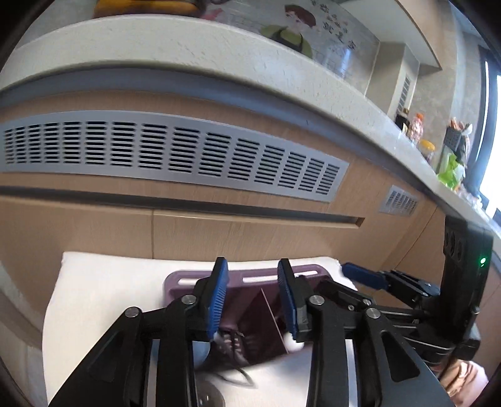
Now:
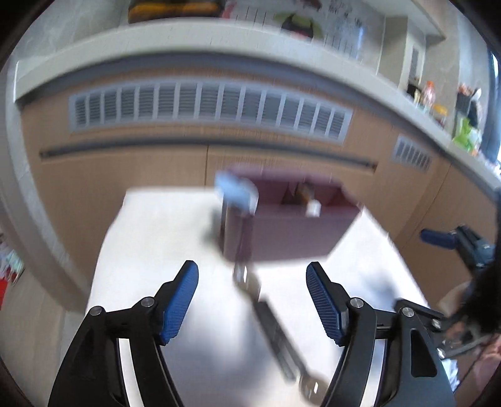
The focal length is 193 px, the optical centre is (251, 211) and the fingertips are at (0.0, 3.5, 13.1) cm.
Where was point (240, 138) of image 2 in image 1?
[198, 199]
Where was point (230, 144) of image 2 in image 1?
[184, 206]
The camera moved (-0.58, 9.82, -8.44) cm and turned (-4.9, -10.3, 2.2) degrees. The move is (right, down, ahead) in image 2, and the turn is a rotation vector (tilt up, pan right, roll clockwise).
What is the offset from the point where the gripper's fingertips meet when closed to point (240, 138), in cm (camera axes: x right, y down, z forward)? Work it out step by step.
In image 1: (198, 199)
Lens distortion: too large to triangulate
Depth by eye ~ 33.8 cm
Right of the camera ~ -1.9 cm
Down from the camera ~ -13.5 cm
Offset = (right, down, depth) - fingertips = (-1.9, -13.5, 33.8) - (0.0, 3.5, 13.1) = (-1.9, -17.0, 20.7) cm
Between the fingers? no
